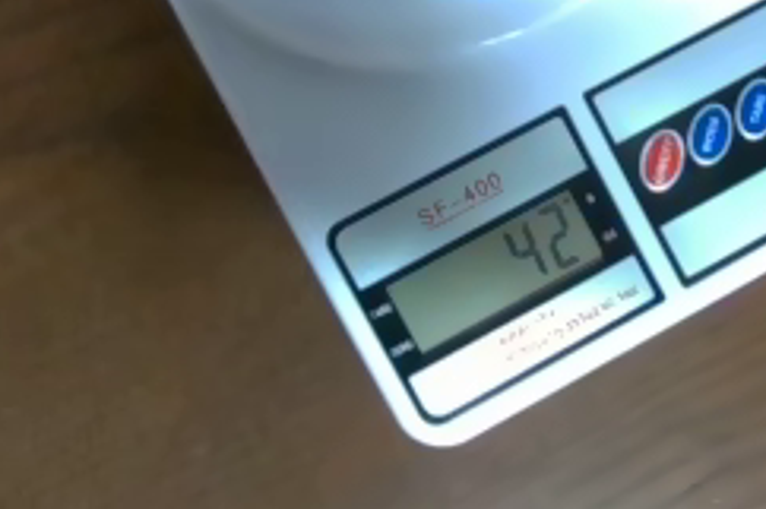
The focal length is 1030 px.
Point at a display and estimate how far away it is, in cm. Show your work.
Location: (539, 248)
Edge pixels: (404, 317), (587, 224)
Span in pixels = sqrt((587 - 404)**2 + (317 - 224)**2) = 205 px
Actual span ~ 5.1 cm
Distance from the camera = focal length * actual span / span in pixels = 1030 * 5.1 / 205 = 25.6 cm
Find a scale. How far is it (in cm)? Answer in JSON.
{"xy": [561, 109], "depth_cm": 25.9}
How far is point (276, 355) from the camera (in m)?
0.267
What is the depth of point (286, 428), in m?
0.265
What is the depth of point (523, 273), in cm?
25.7
